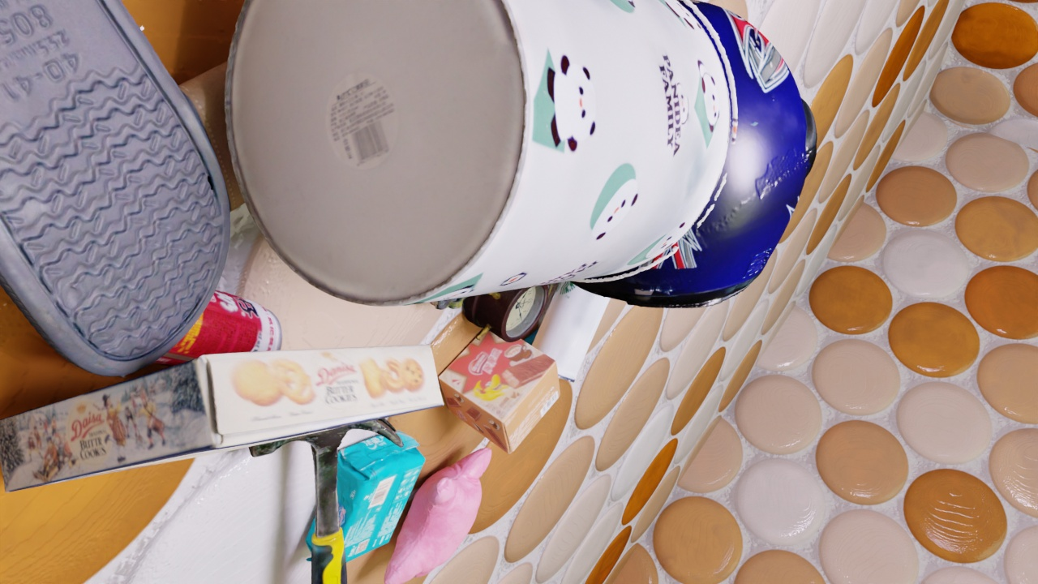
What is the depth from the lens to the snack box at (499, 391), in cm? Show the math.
Opposite edges: (534, 347), (467, 424)
Physical size parallel to the image plane: about 11.3 cm
Size in the image = sqrt((534 - 467)^2 + (424 - 347)^2) = 102 px
Focal length: about 740 px
Distance = focal length * physical size / size in the image = 740 * 11.3 / 102 = 82.0 cm
